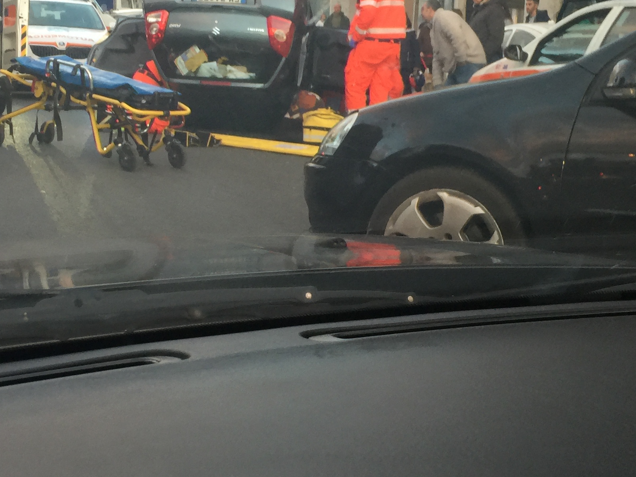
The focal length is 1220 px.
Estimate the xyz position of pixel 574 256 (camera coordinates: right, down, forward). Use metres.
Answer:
(0.59, 0.04, 2.84)

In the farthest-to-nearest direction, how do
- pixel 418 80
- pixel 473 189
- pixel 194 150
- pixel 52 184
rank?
pixel 418 80
pixel 194 150
pixel 52 184
pixel 473 189

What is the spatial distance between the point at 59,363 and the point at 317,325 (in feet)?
1.66

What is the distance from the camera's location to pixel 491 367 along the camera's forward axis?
1851 mm

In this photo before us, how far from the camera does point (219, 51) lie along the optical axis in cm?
1210

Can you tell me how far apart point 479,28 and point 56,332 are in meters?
16.1

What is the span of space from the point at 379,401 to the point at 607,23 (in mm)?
11514

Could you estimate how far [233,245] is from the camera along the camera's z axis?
284 centimetres

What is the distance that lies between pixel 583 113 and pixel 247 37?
726 centimetres

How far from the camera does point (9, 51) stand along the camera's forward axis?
1566 centimetres

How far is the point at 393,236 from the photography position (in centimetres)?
355

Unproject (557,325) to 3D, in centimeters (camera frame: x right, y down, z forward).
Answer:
(42, 15, 215)

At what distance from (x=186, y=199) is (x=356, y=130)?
3440 millimetres

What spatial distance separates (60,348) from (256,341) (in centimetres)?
32

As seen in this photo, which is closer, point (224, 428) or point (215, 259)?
point (224, 428)

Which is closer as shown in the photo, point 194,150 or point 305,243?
point 305,243

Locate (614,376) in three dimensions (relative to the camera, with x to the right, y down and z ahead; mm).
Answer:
(442, 207, 1828)

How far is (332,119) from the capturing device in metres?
12.4

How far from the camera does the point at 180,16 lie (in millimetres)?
12125

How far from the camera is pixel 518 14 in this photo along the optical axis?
28.7 m

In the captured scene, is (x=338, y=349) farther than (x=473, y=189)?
No

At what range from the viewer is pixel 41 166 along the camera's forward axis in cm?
1064

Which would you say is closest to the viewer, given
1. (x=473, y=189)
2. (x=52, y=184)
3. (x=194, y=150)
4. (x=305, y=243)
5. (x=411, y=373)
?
(x=411, y=373)
